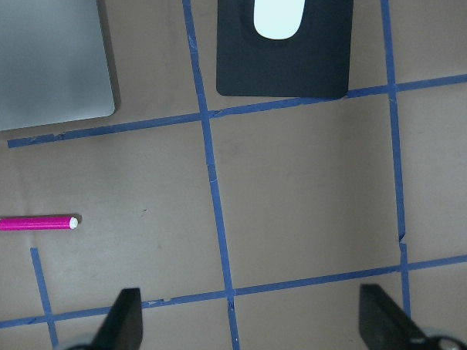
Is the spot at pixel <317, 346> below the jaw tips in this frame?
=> yes
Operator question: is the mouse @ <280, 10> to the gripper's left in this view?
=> no
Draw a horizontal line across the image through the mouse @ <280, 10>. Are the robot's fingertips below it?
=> yes
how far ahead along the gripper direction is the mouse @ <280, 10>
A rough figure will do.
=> 28 centimetres
